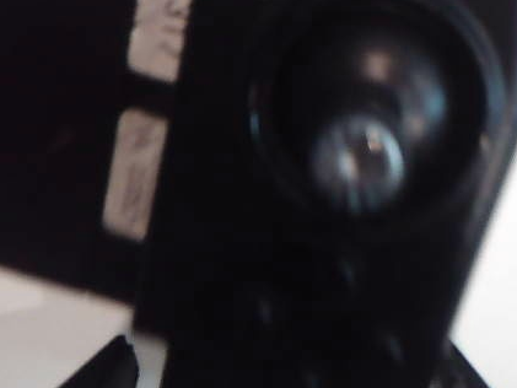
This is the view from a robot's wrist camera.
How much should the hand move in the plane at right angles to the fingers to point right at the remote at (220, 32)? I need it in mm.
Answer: Aiming the tool tip at the remote at (220, 32) without moving forward requires 7 mm left and 55 mm up.
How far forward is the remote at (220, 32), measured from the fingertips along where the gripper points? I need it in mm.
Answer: Along the gripper's pointing direction, the remote at (220, 32) lies ahead of the fingertips by 9 mm.
